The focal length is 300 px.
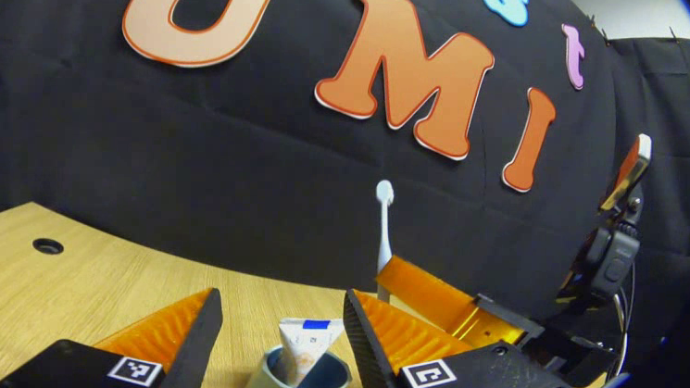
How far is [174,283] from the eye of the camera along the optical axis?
1.361 ft

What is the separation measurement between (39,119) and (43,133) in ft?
0.111

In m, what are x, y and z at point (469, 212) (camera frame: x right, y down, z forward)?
(0.321, 0.059, 0.716)

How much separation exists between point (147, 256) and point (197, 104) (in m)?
0.333

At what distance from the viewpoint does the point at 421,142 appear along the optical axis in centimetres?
59.0

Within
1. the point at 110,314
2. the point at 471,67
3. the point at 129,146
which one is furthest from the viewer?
the point at 471,67

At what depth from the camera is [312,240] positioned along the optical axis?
585mm

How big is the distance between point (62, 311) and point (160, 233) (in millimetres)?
284

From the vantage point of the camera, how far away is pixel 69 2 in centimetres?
26.0

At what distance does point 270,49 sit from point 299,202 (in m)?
0.327

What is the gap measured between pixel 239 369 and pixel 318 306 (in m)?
0.256

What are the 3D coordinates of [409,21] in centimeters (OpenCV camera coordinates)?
(16.2, -40.5, 52.6)

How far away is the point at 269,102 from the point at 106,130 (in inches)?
12.19

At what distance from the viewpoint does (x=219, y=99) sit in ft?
1.475

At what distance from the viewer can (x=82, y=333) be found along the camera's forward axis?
197mm

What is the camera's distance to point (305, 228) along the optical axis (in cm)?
57.4

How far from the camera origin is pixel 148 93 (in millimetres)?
398

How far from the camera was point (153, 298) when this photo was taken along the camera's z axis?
1.136ft

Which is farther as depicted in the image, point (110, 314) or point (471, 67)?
point (471, 67)

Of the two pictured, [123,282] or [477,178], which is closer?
[123,282]

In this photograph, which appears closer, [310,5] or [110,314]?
[110,314]

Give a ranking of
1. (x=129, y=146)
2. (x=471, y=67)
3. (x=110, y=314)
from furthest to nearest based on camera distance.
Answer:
1. (x=471, y=67)
2. (x=129, y=146)
3. (x=110, y=314)

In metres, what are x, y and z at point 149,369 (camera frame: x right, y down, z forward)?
(-0.053, 0.063, 0.060)
